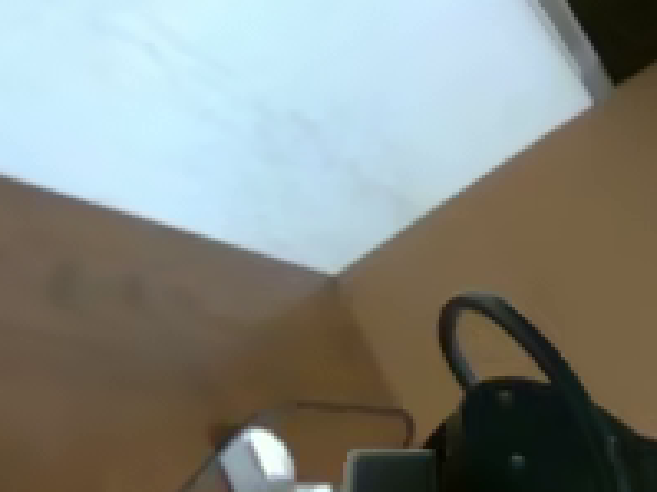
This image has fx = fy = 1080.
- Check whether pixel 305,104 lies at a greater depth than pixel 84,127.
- yes
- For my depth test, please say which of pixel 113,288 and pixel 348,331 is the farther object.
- pixel 348,331
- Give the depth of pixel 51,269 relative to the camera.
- 74.8 centimetres
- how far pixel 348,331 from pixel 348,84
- 40.7 centimetres
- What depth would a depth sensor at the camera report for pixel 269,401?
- 92.8 centimetres
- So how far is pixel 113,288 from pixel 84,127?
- 12.6 centimetres
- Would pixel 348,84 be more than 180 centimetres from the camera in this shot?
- no
